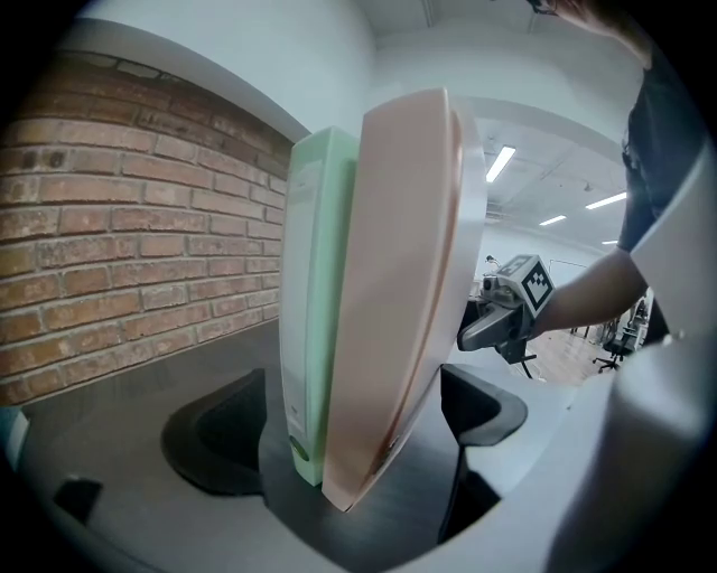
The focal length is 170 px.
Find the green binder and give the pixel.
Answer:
[313, 290]

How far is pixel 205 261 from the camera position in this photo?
35.6 cm

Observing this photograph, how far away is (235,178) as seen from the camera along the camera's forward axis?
37.9 cm

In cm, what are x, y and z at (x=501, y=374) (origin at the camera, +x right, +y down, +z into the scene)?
(41.2, 24.5, 35.4)

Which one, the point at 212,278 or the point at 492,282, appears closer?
the point at 492,282

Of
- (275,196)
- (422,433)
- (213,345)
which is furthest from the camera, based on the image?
(275,196)

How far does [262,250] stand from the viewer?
523mm

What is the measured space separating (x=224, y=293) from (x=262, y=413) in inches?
17.84

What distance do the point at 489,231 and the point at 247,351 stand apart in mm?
5857

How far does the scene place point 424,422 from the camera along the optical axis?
0.238 meters

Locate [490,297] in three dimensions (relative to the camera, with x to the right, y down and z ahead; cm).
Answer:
(22.4, 1.6, 23.5)

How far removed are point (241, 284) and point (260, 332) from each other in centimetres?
16.2

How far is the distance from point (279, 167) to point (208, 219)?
1.060 ft

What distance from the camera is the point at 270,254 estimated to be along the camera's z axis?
55.7 cm

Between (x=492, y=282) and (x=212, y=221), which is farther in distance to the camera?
(x=212, y=221)

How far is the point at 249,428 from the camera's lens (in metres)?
0.079

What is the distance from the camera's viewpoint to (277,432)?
19.3 centimetres

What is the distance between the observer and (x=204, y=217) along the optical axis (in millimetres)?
330
